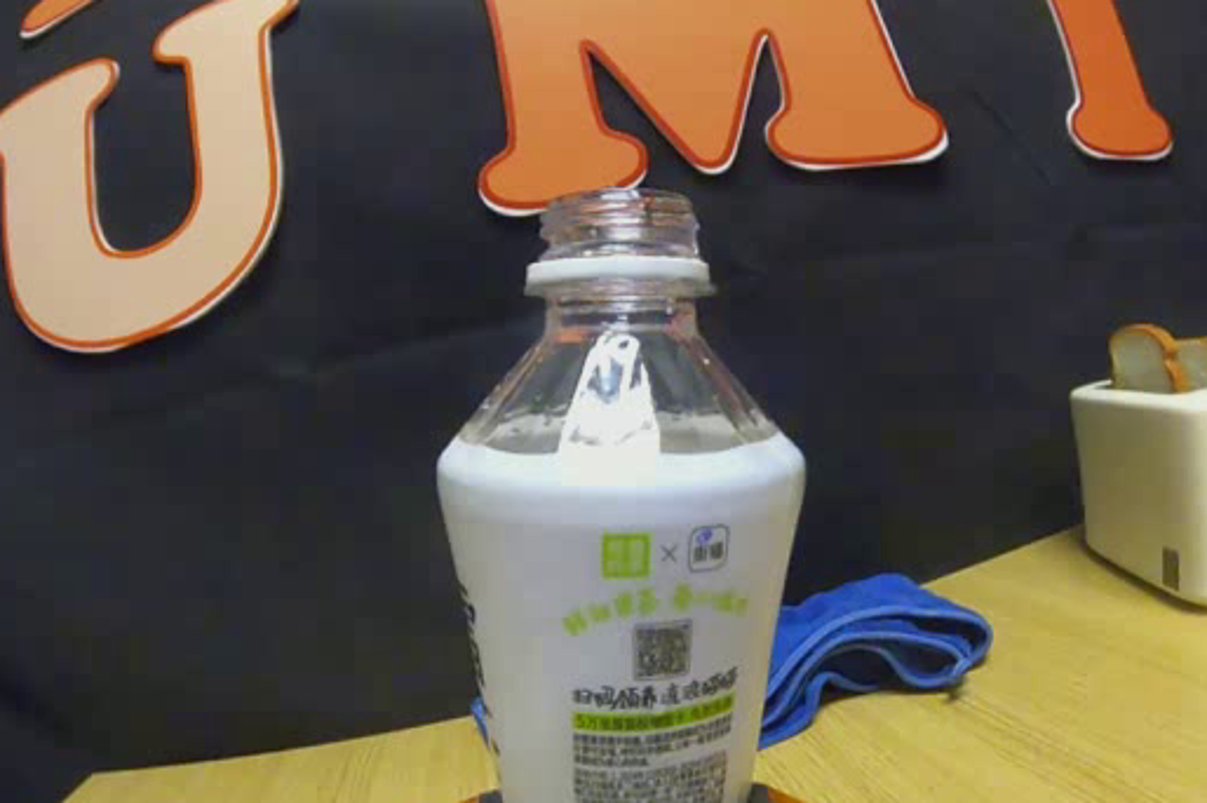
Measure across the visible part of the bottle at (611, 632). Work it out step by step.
True span ≈ 4.3 cm
Edges: (474, 653), (781, 608)
Apparent span = √((781 - 474)² + (653 - 608)²) = 310 px
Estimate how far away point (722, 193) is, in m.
0.452
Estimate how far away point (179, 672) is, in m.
0.477
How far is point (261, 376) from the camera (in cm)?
44.3
